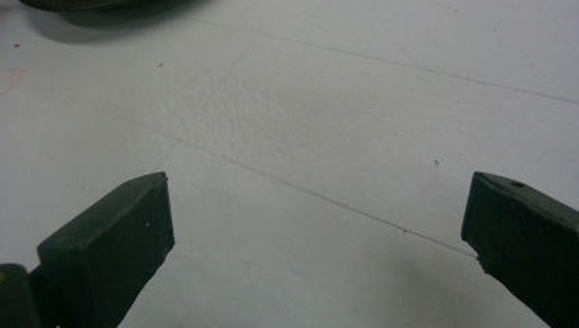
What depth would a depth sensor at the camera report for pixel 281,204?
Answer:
5.4 inches
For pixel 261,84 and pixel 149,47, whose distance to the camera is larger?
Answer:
Pixel 149,47
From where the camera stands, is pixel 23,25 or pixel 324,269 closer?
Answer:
Pixel 324,269
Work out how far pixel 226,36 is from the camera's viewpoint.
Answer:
8.0 inches
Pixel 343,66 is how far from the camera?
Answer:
6.9 inches
